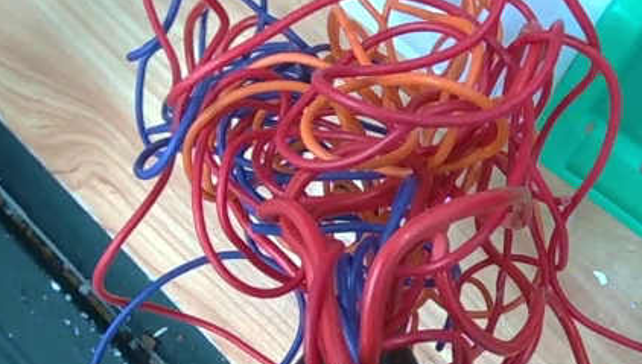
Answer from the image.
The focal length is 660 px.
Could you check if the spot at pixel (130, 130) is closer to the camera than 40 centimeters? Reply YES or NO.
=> YES
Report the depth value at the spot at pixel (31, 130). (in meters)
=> Close to 0.328 meters.
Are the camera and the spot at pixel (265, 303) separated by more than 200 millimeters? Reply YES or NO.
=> YES
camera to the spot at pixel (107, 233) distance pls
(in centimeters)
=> Somewhere near 32.1 centimeters.
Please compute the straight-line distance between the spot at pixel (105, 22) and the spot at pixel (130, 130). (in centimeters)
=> 4.9 centimeters or so.
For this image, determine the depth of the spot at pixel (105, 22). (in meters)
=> Its depth is about 0.312 meters.
